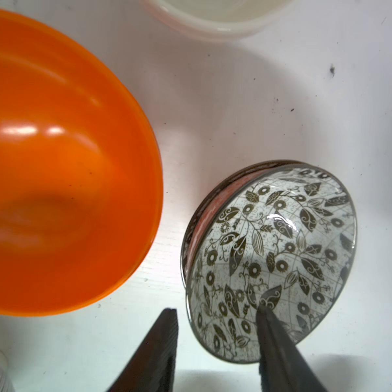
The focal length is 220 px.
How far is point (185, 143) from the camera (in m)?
0.17
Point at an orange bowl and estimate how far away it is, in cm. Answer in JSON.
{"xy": [26, 162], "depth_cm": 12.5}
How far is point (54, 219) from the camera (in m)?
0.14
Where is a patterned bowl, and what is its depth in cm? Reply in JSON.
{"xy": [275, 244], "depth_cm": 17.4}
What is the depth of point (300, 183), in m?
0.14
